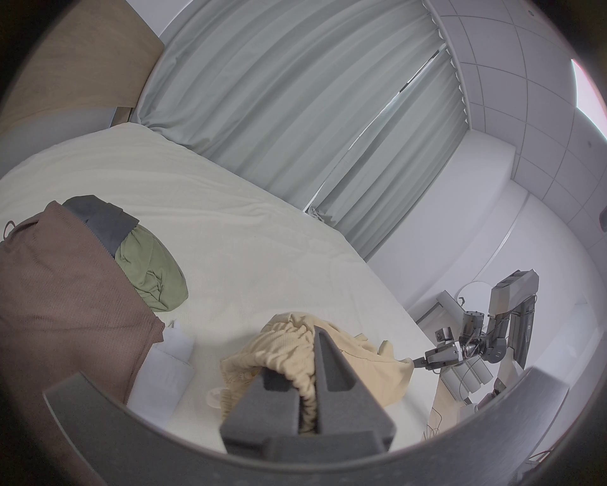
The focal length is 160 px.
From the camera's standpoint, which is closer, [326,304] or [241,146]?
[326,304]

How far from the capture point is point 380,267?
7.048 feet

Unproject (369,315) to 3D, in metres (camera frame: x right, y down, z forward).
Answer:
(0.257, 0.282, 0.582)

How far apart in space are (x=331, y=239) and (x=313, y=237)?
0.321m

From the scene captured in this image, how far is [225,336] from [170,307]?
94mm

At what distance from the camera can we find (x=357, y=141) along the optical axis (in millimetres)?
1170

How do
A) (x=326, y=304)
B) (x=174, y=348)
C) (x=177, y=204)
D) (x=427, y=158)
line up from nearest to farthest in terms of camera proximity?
(x=174, y=348)
(x=177, y=204)
(x=326, y=304)
(x=427, y=158)

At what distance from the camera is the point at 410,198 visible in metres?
1.809

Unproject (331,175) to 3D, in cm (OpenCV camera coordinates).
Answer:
(23.4, -57.1, 130.4)

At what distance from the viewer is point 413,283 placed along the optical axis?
1.897 meters

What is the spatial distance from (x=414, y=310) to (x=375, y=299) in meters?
1.758

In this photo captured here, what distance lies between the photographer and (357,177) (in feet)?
4.453

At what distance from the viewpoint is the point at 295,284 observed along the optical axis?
456 millimetres

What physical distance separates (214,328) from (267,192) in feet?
3.710

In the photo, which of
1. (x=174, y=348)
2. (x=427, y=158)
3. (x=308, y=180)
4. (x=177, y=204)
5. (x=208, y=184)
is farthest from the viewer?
(x=427, y=158)

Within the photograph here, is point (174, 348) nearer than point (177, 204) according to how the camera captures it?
Yes

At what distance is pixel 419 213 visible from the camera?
1903 millimetres

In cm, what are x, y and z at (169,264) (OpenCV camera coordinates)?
(-20.8, 3.3, 21.1)

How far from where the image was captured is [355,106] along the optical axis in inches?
38.20

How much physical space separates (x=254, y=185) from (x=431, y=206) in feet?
7.137

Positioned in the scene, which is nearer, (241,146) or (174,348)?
(174,348)

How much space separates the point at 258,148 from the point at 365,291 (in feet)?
3.552

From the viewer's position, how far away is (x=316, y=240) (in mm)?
928
